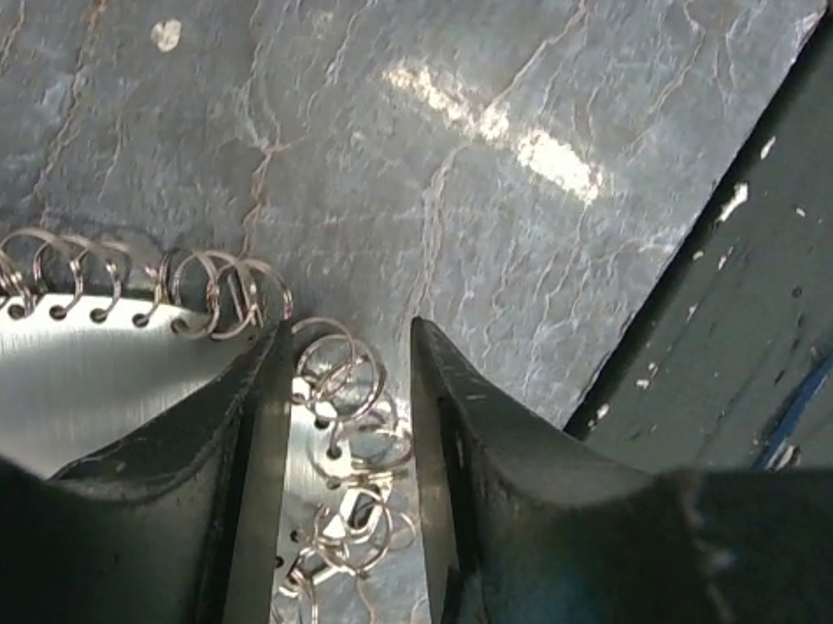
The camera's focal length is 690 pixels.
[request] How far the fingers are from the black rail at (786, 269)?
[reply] I'd put it at 14.2 cm.
